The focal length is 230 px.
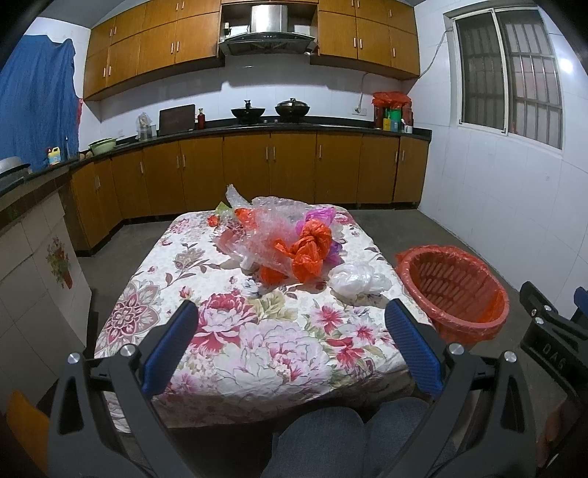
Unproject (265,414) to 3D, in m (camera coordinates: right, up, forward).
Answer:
(-0.038, -0.244, 0.243)

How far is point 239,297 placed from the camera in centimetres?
36.1

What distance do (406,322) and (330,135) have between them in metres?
1.857

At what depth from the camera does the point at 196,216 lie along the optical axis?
668mm

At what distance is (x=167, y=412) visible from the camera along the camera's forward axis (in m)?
0.220

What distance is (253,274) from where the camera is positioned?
421 mm

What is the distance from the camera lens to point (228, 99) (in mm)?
1890

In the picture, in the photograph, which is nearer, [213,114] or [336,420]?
[336,420]

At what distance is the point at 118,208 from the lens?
5.446 ft

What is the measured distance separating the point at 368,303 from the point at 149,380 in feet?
1.126

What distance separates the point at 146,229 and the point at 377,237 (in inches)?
76.54

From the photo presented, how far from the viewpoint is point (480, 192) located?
1259 millimetres

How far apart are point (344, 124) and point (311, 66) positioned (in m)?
0.746

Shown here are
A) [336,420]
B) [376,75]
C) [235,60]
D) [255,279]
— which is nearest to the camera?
[336,420]

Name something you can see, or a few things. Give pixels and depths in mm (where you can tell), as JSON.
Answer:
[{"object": "crumpled white bag", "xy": [354, 279], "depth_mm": 340}, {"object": "knotted orange bag", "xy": [307, 250], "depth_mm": 369}, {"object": "orange basket", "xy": [455, 290], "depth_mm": 481}, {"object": "purple bag", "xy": [321, 217], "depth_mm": 423}, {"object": "tiled ledge", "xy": [33, 257]}, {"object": "flowered tablecloth", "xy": [235, 331], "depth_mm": 298}]

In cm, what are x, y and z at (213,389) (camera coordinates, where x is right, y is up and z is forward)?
(-9.9, -18.6, 22.2)

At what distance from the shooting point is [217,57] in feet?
4.658

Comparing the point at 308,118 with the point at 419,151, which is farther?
the point at 308,118
